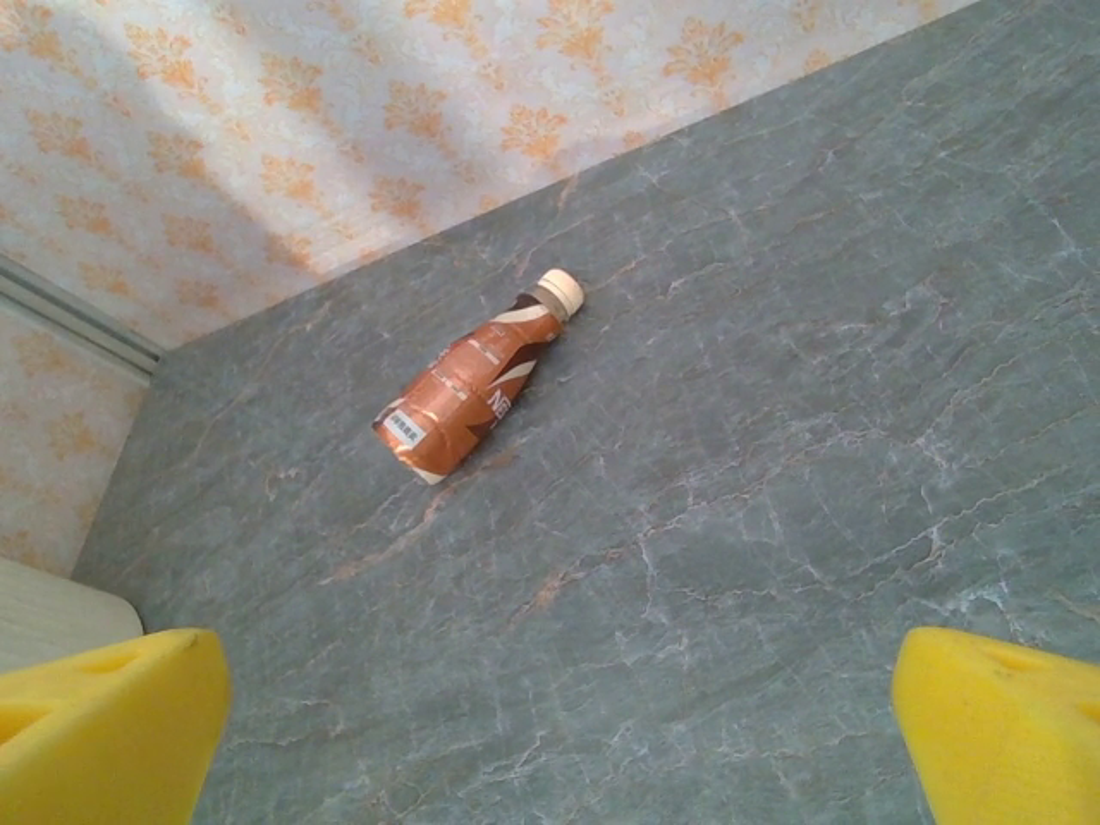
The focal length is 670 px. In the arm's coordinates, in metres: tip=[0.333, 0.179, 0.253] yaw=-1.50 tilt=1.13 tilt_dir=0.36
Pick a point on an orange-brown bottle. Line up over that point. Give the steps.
Orange-brown bottle: at (473, 387)
Where the gripper would land: (866, 786)
Error right in the picture ≈ -0.169 m
Error up in the picture ≈ 0.221 m
Picture right, in the arm's axes = (cos(yaw), sin(yaw)) = (cos(-1.50), sin(-1.50)) = (0.071, -0.997)
Picture up, in the arm's axes = (-sin(yaw), cos(yaw)) = (0.997, 0.071)
Move = error right · picture right + error up · picture up = -0.169 · (0.071, -0.997) + 0.221 · (0.997, 0.071) = (0.208, 0.184) m
New position = tip + move = (0.333, 0.179) + (0.208, 0.184) = (0.541, 0.363) m
Length of the move = √(0.208² + 0.184²) = 0.278 m
Lined up before the move (within 0.02 m)? 0.278 ≥ 0.02, so no
